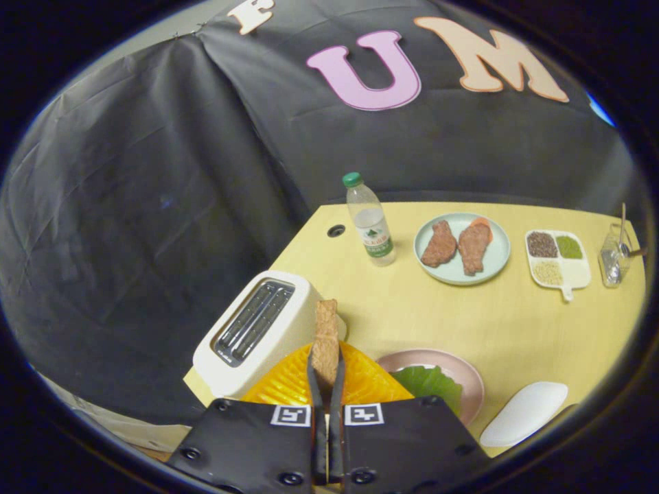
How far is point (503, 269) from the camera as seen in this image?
1.112 ft

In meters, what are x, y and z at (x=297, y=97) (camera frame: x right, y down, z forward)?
(-0.100, -0.551, 0.563)

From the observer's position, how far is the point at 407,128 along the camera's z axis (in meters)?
0.53

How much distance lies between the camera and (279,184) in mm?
863

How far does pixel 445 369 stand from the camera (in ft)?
0.81

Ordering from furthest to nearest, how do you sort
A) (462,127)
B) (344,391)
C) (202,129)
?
(202,129) > (462,127) > (344,391)

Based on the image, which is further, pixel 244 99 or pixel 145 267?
pixel 244 99

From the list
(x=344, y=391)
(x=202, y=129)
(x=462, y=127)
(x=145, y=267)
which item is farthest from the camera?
(x=202, y=129)

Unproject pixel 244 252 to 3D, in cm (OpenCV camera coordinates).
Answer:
(-31.1, 1.9, 77.8)

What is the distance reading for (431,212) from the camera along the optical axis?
559 millimetres

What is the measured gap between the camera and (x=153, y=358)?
1.660 feet

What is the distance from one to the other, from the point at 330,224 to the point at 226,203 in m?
0.38

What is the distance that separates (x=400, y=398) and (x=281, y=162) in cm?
87.9

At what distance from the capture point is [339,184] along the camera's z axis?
30.61 inches

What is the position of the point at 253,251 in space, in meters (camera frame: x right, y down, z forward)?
(-0.284, 0.018, 0.811)

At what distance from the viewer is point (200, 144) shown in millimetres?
615

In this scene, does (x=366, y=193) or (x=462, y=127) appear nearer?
(x=366, y=193)

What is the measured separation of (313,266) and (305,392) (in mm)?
492

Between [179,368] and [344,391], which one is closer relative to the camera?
[344,391]

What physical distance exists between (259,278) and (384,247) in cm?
25.2

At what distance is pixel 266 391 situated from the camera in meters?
0.08

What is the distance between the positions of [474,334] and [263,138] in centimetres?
91.8

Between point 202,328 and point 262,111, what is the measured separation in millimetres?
919
